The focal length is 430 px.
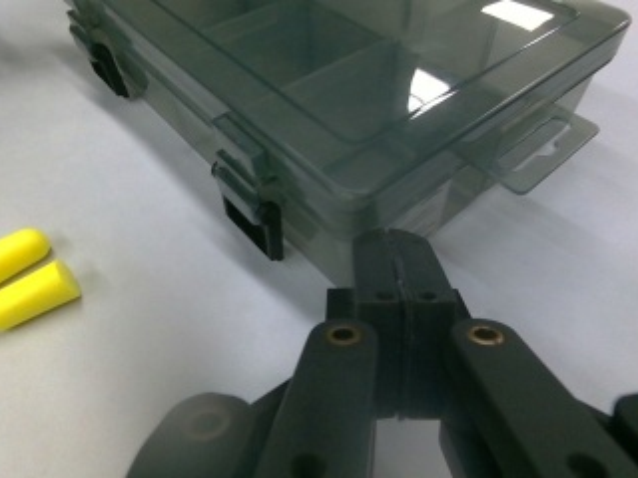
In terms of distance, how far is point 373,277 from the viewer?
8.1cm

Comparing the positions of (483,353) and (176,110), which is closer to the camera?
(483,353)

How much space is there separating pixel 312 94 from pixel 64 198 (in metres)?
0.103

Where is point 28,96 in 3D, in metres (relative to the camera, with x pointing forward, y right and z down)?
(0.208, -0.134, -0.066)

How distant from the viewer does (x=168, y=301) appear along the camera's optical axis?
0.135 metres

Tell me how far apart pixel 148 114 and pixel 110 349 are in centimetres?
11.1

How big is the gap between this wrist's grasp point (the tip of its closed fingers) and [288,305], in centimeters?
3.5

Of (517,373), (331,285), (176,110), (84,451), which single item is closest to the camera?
(517,373)

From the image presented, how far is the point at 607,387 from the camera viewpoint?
0.109 m

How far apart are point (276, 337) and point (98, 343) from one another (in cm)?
5.1

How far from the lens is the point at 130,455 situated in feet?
0.355

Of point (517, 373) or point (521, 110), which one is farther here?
point (521, 110)

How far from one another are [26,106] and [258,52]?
0.129m

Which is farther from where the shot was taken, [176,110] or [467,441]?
[176,110]

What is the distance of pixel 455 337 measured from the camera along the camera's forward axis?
67mm

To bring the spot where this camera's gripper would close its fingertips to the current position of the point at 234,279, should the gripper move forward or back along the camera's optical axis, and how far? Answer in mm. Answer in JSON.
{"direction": "forward", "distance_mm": 26}

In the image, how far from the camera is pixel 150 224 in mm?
155

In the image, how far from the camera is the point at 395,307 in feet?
0.243

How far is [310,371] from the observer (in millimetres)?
62

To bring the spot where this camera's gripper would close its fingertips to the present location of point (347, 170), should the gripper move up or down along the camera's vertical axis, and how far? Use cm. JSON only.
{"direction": "up", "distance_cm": 2.3}

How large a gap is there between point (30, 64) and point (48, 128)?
0.197 ft

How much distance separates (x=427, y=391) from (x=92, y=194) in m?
0.143

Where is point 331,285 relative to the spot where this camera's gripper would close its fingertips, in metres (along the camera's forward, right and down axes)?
(0.022, -0.012, 0.008)

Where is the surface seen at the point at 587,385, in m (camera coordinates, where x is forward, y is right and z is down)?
(0.110, 0.071, 0.039)

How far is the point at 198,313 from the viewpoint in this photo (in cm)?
13.1

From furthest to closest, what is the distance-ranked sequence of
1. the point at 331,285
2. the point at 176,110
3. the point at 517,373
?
1. the point at 176,110
2. the point at 331,285
3. the point at 517,373

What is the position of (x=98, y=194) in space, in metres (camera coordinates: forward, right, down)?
(0.165, -0.081, -0.017)
